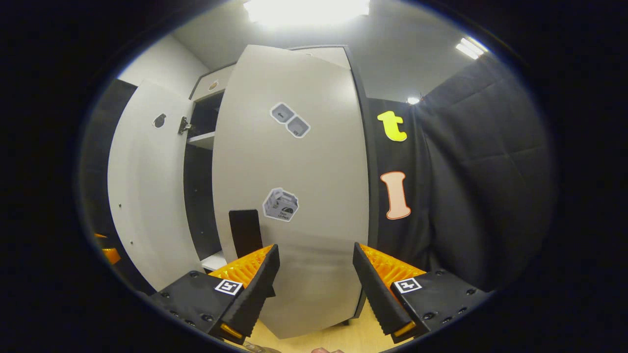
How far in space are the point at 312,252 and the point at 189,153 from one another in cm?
51.7

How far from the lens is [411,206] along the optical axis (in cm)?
85.6

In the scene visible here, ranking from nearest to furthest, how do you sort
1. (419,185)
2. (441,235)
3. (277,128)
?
(277,128)
(441,235)
(419,185)

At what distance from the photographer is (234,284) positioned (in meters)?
0.06

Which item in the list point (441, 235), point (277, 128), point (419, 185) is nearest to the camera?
point (277, 128)

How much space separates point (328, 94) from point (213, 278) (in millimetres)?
350

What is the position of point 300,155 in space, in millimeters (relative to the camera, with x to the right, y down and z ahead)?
(-25, -48, 264)

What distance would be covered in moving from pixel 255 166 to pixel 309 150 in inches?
3.92

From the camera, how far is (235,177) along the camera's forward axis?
0.826 feet

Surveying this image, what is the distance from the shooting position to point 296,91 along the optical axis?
0.27 metres

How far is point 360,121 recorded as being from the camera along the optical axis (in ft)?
0.89

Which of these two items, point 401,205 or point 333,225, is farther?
point 401,205

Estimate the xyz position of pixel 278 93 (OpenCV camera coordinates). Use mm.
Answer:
(-73, -199, 264)

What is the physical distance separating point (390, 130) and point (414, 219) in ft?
2.32

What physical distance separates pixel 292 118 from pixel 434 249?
3.636ft

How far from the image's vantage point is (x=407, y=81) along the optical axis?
879 millimetres

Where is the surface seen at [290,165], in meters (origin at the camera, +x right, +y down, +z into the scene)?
(-0.042, -0.029, 0.262)

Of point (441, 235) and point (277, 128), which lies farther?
point (441, 235)

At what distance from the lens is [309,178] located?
26.4cm

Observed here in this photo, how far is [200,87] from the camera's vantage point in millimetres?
373

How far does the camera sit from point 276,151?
26.0 centimetres

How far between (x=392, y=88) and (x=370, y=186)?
1.30 metres

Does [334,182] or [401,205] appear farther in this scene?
[401,205]
